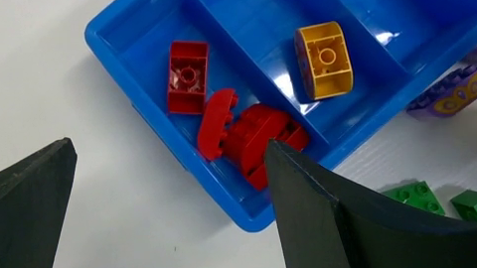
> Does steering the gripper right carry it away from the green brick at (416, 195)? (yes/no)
No.
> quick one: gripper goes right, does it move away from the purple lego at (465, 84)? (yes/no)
No.
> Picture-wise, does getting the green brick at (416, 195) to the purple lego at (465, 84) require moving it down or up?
up
